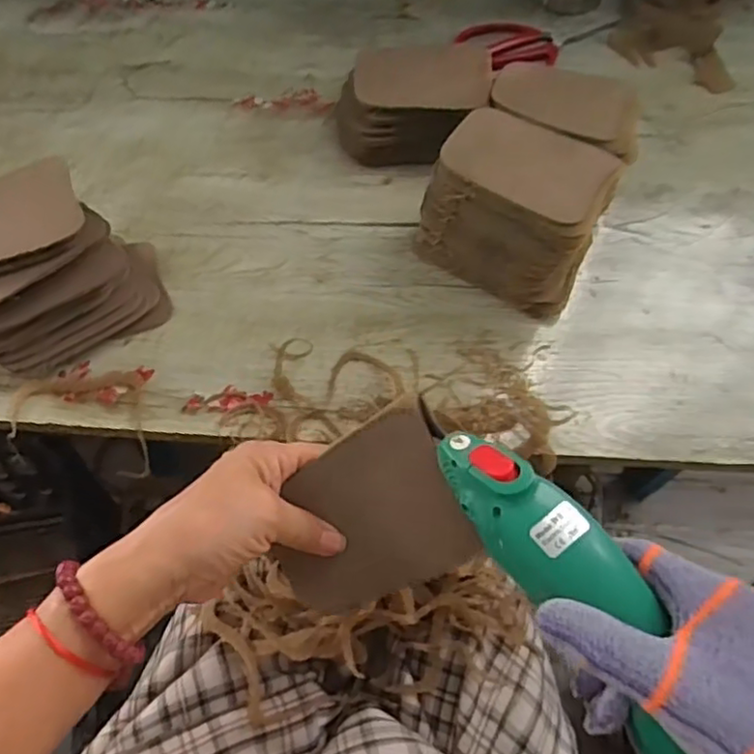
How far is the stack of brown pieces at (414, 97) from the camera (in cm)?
62.0
